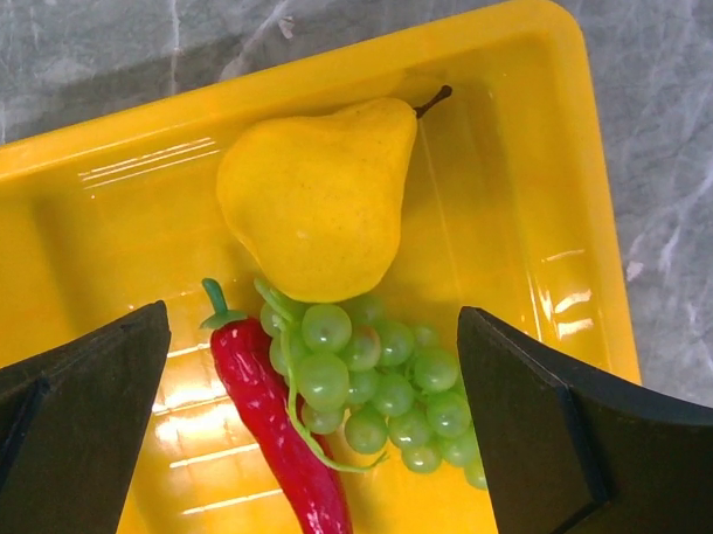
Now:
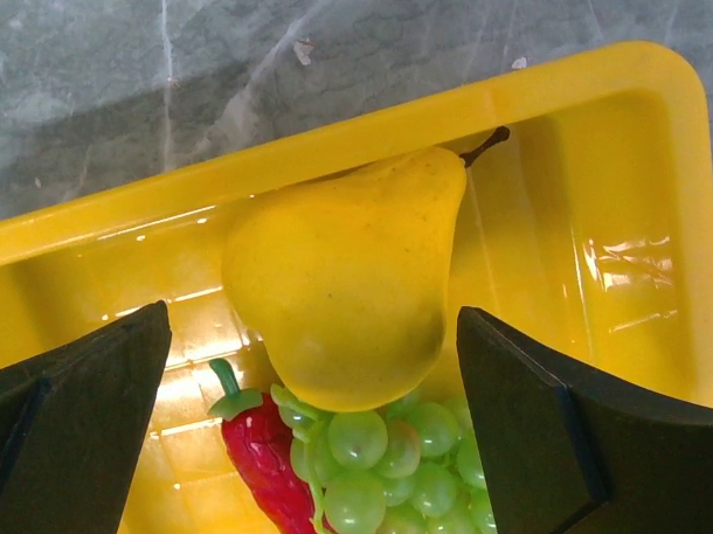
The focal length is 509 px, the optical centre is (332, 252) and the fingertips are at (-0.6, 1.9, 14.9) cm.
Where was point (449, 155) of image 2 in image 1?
[403, 104]
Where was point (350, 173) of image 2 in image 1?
[321, 114]
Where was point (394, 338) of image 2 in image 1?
[357, 241]
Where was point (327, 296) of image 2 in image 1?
[303, 202]
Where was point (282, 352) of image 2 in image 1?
[264, 249]
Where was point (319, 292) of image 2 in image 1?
[296, 198]
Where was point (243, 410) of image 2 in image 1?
[230, 322]
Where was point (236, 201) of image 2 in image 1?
[228, 131]
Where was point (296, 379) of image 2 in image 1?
[276, 273]
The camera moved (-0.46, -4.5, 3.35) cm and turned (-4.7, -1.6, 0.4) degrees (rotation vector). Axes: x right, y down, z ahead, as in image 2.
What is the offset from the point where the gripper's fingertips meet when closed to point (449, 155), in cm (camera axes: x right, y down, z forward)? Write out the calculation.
In image 1: (403, 104)
Lens distortion: small
With the camera's turn undone = (403, 104) rotated by (4.7, 1.6, -0.4) degrees = (419, 56)
Parallax in y = 56 - 155 = -99 px
Pixels from centre = 56 - 252 = -196 px
Depth = (focal length · move down - pixels from centre · move ahead) / parallax = (509 · (-4.5) - (-196) · 3.35) / (-99) = (-2290.5 - (-656.6)) / (-99) = -1633.9 / (-99) = 16.5 cm
Right of the camera = (x - centre x) · depth / focal length = (449 - 332) · 16.5 / 509 = 3.8 cm
Down from the camera = (y - centre y) · depth / focal length = (155 - 252) · 16.5 / 509 = -3.1 cm
Offset = (right, down, depth) - fingertips = (3.8, -3.1, 16.5) - (-0.6, 1.9, 14.9) = (4.4, -5.0, 1.6) cm
If I closed now, would that point be between the fingertips? no
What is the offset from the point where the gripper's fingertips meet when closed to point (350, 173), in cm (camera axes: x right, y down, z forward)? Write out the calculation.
In image 1: (321, 114)
Lens distortion: small
With the camera's turn undone = (321, 114) rotated by (4.7, 1.6, -0.4) degrees = (334, 68)
Parallax in y = 68 - 173 = -105 px
Pixels from centre = 68 - 252 = -184 px
Depth = (focal length · move down - pixels from centre · move ahead) / parallax = (509 · (-4.5) - (-184) · 3.35) / (-105) = (-2290.5 - (-616.4)) / (-105) = -1674.1 / (-105) = 15.9 cm
Right of the camera = (x - centre x) · depth / focal length = (350 - 332) · 15.9 / 509 = 0.6 cm
Down from the camera = (y - centre y) · depth / focal length = (173 - 252) · 15.9 / 509 = -2.5 cm
Offset = (right, down, depth) - fingertips = (0.6, -2.5, 15.9) - (-0.6, 1.9, 14.9) = (1.2, -4.4, 1.0) cm
If I closed now, would that point be between the fingertips? no
